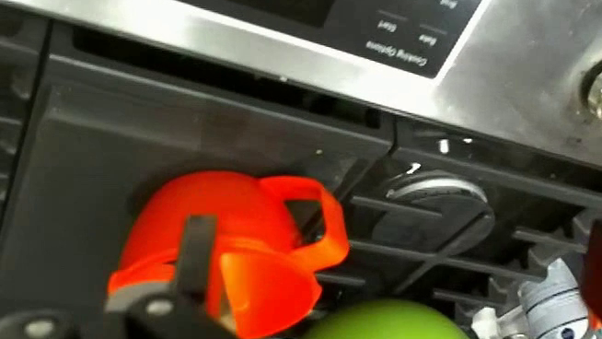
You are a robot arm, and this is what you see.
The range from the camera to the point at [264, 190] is 48.4 cm.
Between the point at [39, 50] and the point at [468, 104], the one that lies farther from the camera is the point at [468, 104].
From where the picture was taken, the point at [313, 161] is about 48.3 cm away.
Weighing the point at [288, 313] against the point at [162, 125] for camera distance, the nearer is the point at [162, 125].
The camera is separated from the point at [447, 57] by 44.8 cm.
